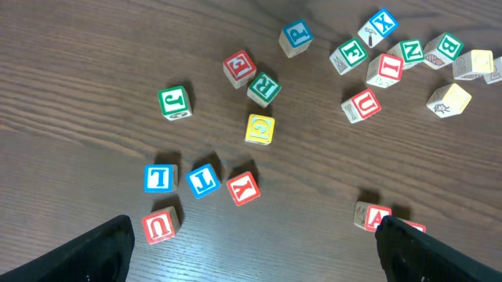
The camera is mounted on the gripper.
- Is the red-lettered block at column 243, row 187 more than 5 cm wide, edge to edge? Yes or no?
- no
